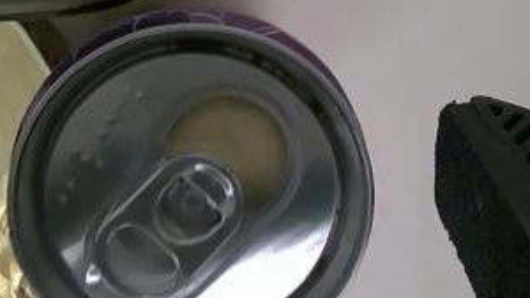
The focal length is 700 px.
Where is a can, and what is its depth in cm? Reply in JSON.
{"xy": [191, 191], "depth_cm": 10.5}
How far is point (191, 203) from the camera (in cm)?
10.5
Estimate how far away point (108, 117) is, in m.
0.103
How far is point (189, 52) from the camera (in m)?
0.103
